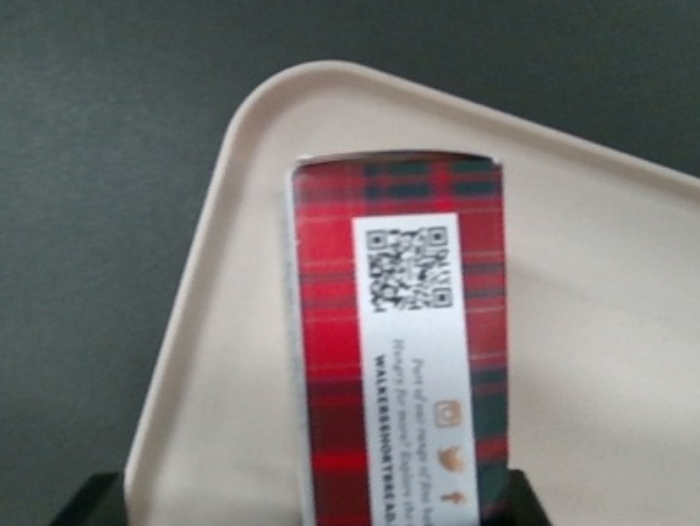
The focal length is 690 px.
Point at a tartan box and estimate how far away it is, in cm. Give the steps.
Position in the image: (432, 191)
Opposite edges: (305, 416), (506, 411)
Size in pixels = sqrt((506 - 305)**2 + (416 - 411)**2) = 201 px
Physical size ~ 3.8 cm
Distance = focal length * physical size / size in pixels = 690 * 3.8 / 201 = 13.0 cm
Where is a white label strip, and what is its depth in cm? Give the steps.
Position in the image: (406, 256)
Opposite edges: (366, 418), (471, 411)
Size in pixels = sqrt((471 - 366)**2 + (418 - 411)**2) = 105 px
Physical size ~ 2.0 cm
Distance = focal length * physical size / size in pixels = 690 * 2.0 / 105 = 13.1 cm
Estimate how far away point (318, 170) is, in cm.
12.4
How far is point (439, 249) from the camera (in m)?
0.125
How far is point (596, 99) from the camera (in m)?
0.239
